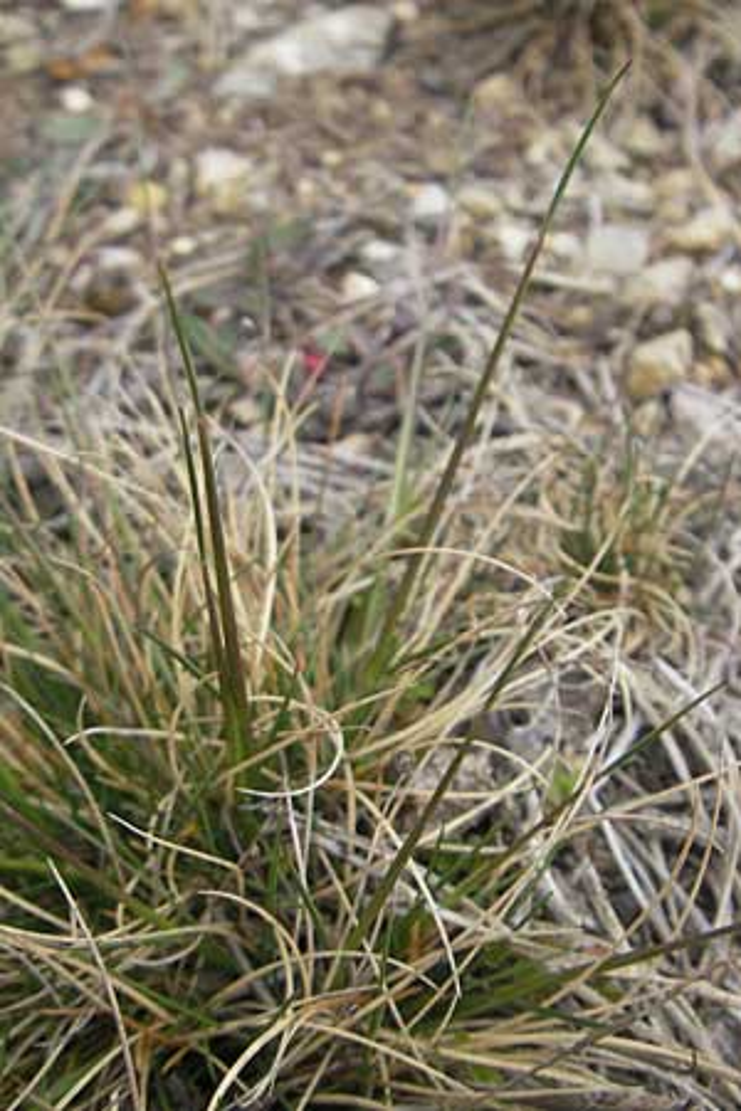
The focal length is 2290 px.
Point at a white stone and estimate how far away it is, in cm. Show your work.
Position in the image: (660, 364)
Edge pixels: (631, 393), (690, 337)
Size in pixels = sqrt((690 - 631)^2 + (393 - 337)^2) = 81 px
Physical size: about 2.0 cm
Distance from the camera = focal length * physical size / size in pixels = 2290 * 2.0 / 81 = 56.5 cm
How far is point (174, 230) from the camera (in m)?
0.598
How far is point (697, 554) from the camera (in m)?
0.500
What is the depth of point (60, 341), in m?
0.564
